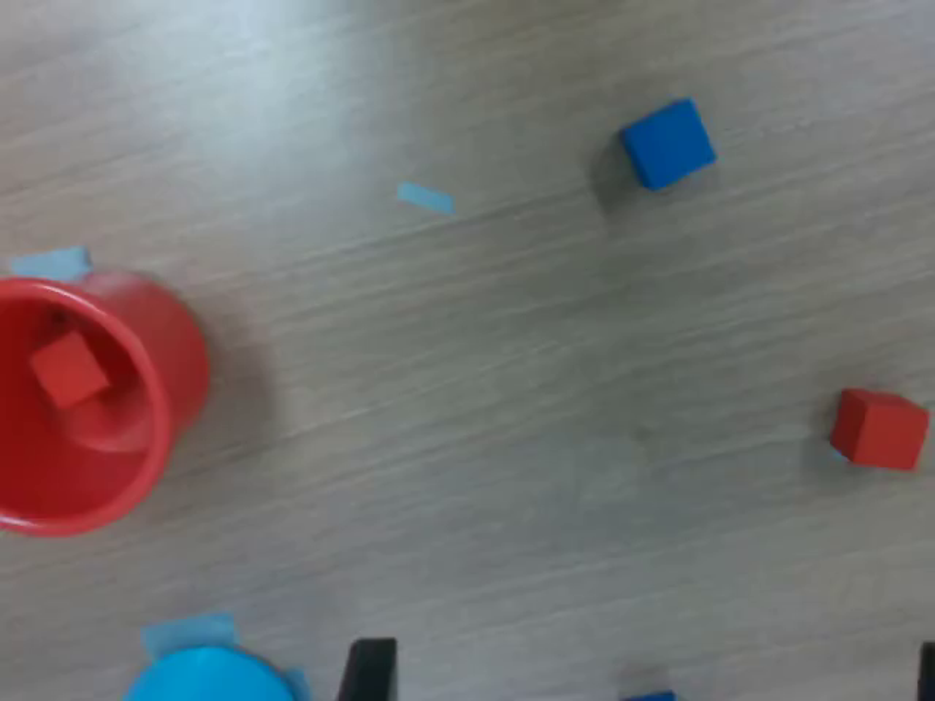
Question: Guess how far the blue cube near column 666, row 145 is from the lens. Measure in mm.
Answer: 334 millimetres

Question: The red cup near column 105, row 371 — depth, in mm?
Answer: 355 millimetres

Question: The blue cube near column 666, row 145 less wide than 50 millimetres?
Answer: yes

